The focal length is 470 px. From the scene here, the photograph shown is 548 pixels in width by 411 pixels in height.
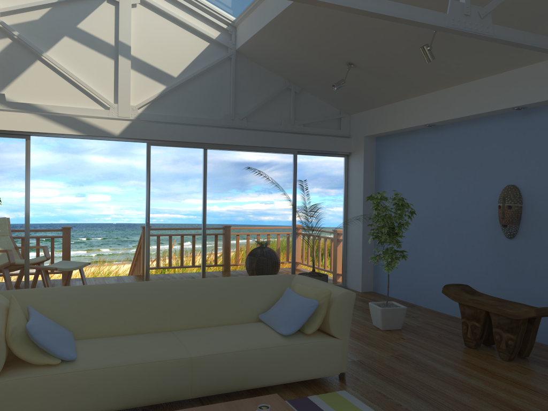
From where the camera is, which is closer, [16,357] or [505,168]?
[16,357]

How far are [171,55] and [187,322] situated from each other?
3.73m

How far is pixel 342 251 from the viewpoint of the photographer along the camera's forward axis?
7.06m

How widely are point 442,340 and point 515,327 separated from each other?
77 cm

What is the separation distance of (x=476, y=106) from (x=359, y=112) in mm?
2110

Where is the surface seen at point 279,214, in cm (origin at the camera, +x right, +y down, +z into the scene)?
(8, 12, 657)

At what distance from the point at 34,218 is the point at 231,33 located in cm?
754

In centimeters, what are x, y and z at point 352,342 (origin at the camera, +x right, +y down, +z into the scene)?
(72, 125, 432)

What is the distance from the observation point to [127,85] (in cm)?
568

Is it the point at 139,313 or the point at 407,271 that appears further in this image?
the point at 407,271

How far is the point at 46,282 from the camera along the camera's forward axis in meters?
5.76

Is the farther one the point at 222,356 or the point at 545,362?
the point at 545,362

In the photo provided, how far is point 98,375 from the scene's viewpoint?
267cm

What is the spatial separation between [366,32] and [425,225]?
2424mm

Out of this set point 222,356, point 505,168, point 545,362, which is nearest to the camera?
point 222,356

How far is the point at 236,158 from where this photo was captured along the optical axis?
20.7ft

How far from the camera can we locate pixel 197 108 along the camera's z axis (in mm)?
6097

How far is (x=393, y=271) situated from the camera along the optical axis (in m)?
6.37

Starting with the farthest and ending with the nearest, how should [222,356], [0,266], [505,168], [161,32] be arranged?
[161,32], [0,266], [505,168], [222,356]

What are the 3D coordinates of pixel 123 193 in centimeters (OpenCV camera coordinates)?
(-380, -29, 1203)

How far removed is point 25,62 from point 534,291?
5.81 m

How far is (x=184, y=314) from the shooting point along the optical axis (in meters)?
3.51

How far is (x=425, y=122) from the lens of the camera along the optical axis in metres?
5.55
